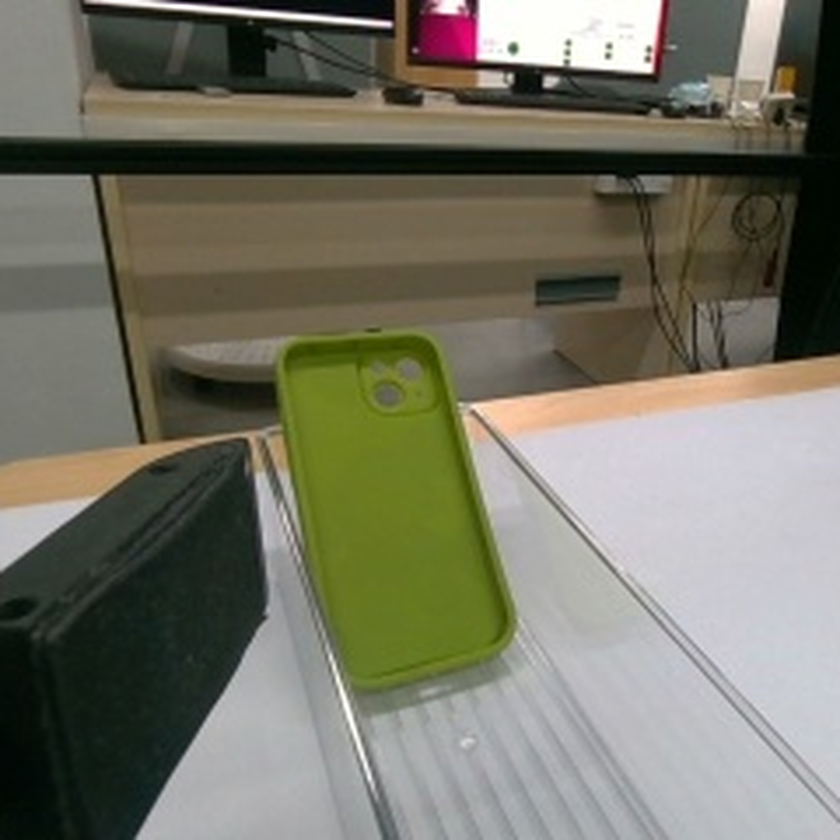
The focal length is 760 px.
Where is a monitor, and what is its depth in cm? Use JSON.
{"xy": [582, 40], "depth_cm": 175.0}
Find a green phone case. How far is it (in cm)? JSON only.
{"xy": [393, 519], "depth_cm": 31.9}
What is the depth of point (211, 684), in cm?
7.8
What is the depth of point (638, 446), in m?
0.50
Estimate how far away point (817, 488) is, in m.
0.46
